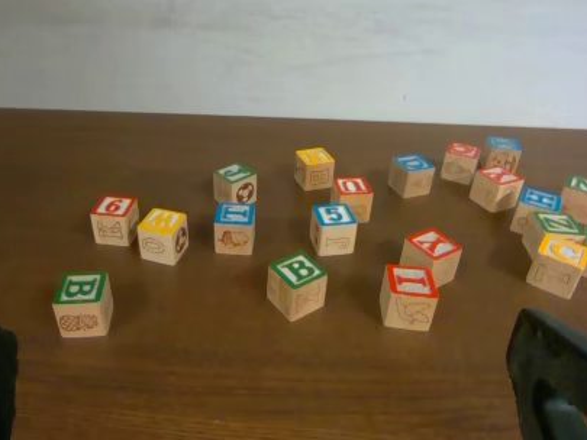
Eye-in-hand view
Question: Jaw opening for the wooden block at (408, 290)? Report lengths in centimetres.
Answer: 3.5 centimetres

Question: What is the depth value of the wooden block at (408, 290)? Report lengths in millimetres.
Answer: 306 millimetres

